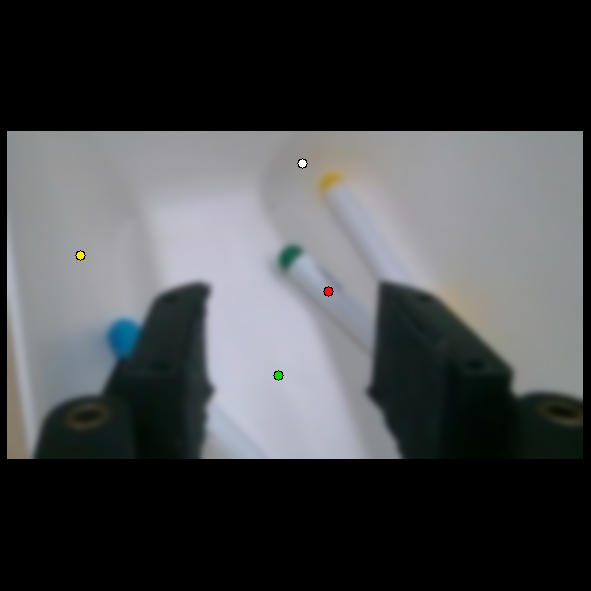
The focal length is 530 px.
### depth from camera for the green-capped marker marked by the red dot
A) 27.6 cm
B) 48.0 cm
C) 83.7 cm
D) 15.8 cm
A

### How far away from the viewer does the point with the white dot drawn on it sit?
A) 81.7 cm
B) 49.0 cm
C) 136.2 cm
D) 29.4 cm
D

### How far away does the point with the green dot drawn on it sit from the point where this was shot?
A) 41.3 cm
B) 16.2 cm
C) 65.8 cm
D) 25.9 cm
D

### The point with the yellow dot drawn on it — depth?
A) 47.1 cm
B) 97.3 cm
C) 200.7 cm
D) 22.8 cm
D

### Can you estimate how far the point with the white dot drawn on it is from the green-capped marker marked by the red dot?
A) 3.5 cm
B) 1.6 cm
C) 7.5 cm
C

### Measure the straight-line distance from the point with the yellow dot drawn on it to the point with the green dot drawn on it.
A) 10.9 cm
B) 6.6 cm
A

